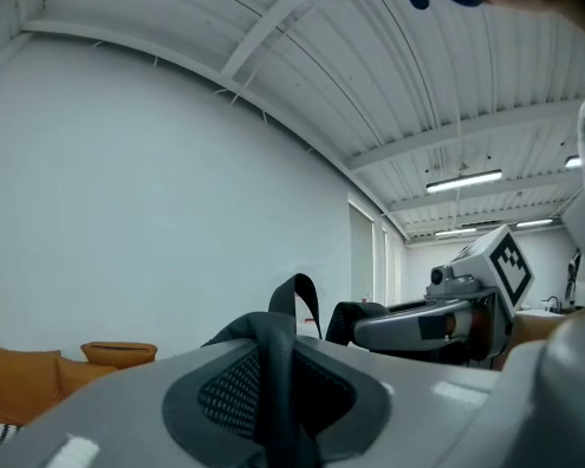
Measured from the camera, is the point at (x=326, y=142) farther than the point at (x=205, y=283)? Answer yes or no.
Yes.

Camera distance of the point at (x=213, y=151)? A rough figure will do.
1.2 m.

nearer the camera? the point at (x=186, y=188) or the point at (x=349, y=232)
The point at (x=186, y=188).

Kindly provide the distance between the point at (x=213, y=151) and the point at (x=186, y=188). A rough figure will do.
0.4 m.

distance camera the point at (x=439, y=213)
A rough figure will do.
4.0 m.

